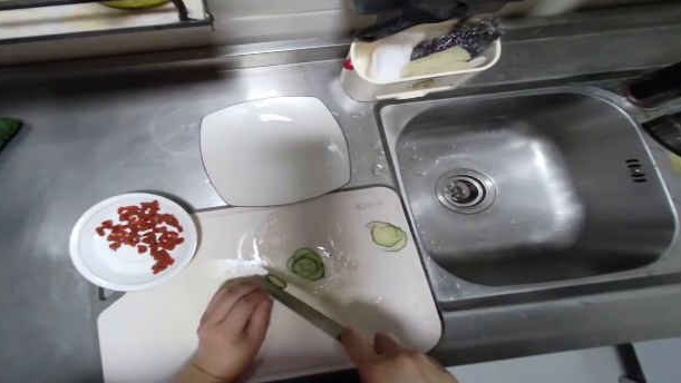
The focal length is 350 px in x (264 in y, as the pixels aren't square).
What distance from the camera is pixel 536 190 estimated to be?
723 millimetres

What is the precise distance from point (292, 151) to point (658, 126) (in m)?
0.357

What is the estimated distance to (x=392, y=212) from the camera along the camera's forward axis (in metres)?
0.468

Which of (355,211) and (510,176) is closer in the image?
(355,211)

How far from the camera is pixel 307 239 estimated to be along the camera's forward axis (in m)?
0.448

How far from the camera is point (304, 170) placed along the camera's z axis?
1.431 ft

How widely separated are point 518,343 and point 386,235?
24.8 cm

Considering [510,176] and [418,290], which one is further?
[510,176]

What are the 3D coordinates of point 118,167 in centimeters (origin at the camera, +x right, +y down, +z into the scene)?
(-29.9, -4.1, 43.3)

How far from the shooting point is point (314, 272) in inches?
17.38

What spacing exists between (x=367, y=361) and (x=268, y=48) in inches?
17.69

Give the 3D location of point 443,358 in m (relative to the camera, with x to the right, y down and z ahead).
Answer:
(0.122, 0.274, 0.508)

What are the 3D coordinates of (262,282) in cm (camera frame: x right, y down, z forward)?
(-9.0, 13.5, 40.6)

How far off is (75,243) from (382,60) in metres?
0.469

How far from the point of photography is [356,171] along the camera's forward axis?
468 mm

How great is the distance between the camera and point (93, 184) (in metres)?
0.428

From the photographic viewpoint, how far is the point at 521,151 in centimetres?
71.5

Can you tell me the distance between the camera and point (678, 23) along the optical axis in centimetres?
55.8

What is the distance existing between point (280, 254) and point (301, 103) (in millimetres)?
249

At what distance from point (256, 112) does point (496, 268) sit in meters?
0.539
